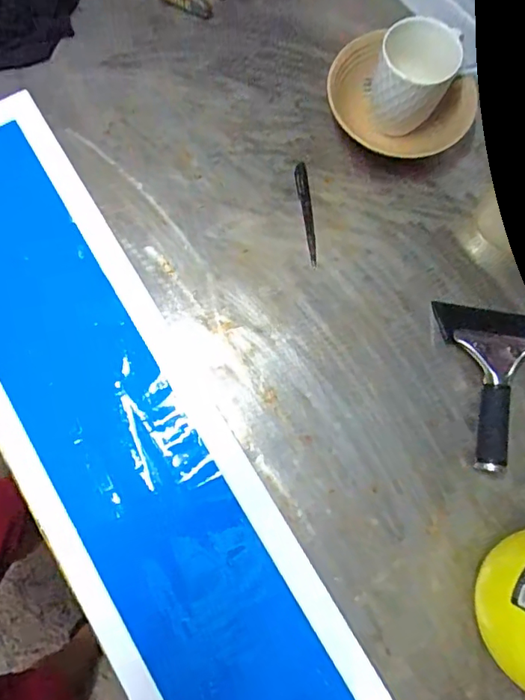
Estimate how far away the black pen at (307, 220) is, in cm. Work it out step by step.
Opposite edges: (299, 162), (316, 266)
Actual size across the view ≈ 12.2 cm
Size in pixels = √((316 − 299)² + (266 − 162)²) = 105 px
Focal length ≈ 510 px
Distance from the camera = focal length × actual size / size in pixels = 510 × 12.2 / 105 = 59.3 cm
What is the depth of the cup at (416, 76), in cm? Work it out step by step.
Opposite edges: (437, 20), (381, 132)
Actual size across the view ≈ 13.7 cm
Size in pixels = √((437 − 381)² + (132 − 20)²) = 125 px
Distance from the camera = focal length × actual size / size in pixels = 510 × 13.7 / 125 = 55.9 cm
